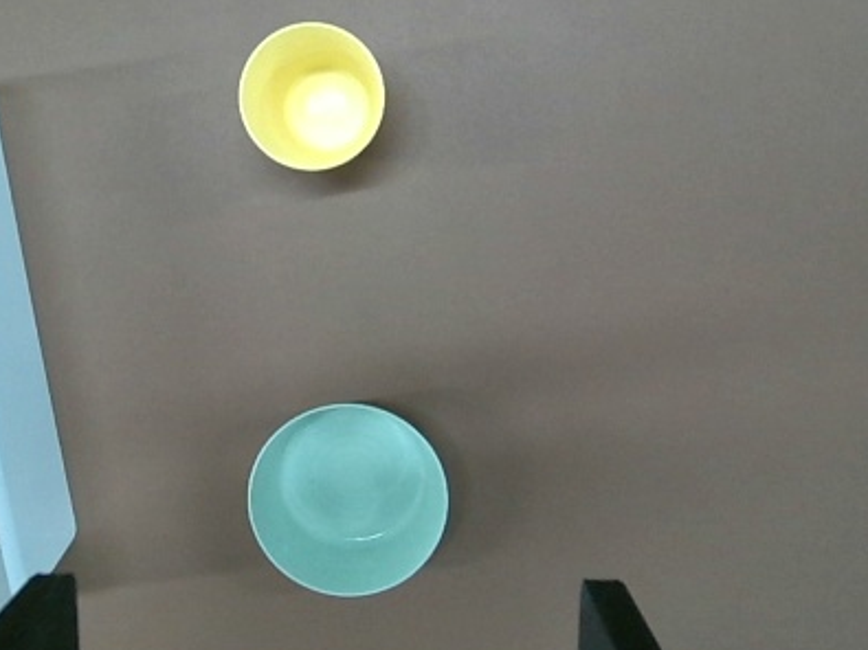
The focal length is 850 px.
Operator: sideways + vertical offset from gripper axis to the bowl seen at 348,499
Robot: left: 1.6 cm; down: 12.0 cm
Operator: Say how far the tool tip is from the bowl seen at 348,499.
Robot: 39.8 cm
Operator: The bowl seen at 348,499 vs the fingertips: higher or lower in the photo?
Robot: higher
